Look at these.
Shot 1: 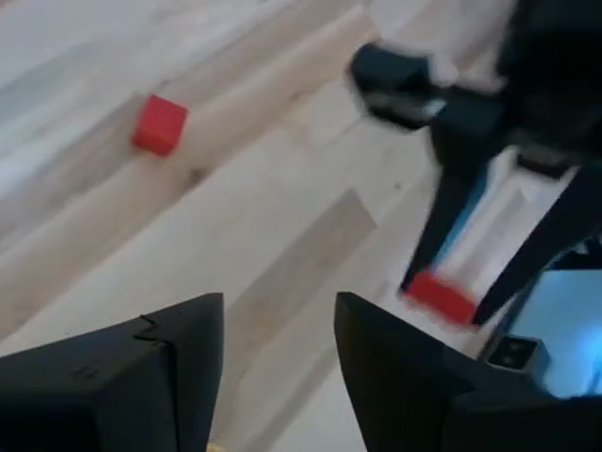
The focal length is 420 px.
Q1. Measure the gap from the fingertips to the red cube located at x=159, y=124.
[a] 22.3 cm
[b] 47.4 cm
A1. [a]

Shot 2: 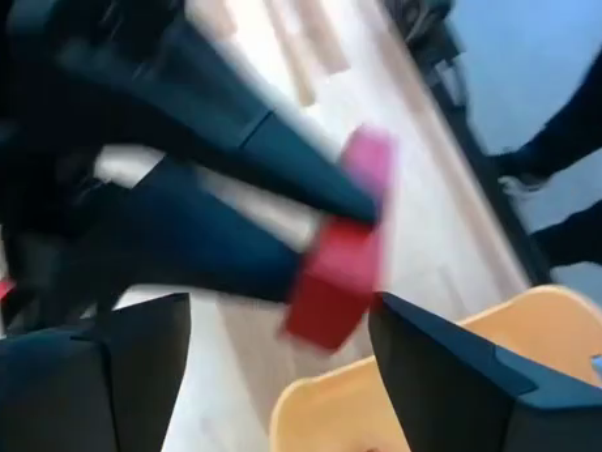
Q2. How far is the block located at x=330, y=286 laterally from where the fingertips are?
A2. Right: 0.9 cm

